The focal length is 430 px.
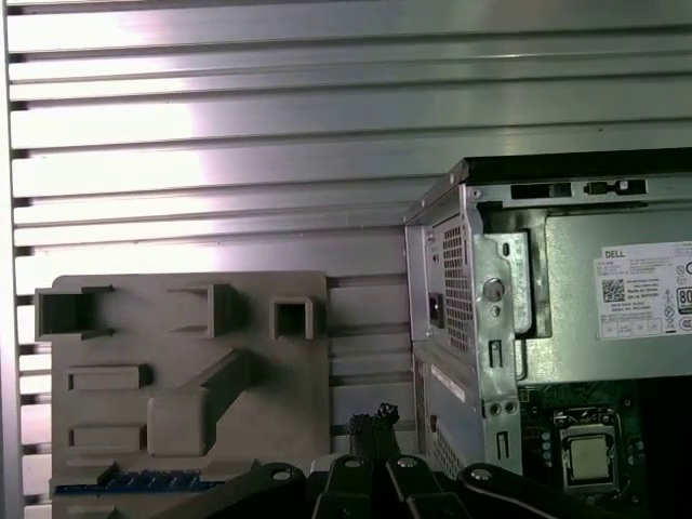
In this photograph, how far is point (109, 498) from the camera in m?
0.33

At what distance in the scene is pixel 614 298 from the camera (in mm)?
194

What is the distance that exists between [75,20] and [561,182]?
0.40 metres

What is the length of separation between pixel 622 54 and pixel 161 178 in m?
0.40

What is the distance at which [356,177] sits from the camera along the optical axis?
1.148ft

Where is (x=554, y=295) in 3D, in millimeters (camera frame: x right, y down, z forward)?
(94, 14, 192)

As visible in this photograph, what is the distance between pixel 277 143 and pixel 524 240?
231mm

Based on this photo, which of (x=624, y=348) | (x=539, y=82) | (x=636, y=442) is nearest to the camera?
(x=624, y=348)

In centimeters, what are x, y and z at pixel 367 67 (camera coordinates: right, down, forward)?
(1.9, -16.4, 35.3)

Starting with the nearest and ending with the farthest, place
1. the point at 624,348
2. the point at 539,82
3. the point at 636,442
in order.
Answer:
the point at 624,348
the point at 636,442
the point at 539,82

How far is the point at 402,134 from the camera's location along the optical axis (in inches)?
13.87

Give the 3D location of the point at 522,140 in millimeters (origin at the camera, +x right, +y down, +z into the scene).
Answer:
(149, -105, 356)

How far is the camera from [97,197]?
34.5 cm

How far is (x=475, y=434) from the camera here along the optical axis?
187 mm

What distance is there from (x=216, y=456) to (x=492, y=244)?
0.901ft

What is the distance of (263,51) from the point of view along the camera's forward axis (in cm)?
35.2

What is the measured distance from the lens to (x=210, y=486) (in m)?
0.31

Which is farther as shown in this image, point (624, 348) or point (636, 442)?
point (636, 442)

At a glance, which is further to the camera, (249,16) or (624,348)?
(249,16)

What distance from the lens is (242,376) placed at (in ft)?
1.04

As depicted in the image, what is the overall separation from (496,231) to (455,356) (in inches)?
4.24

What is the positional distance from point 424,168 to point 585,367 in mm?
207

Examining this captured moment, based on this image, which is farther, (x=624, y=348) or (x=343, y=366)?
(x=343, y=366)
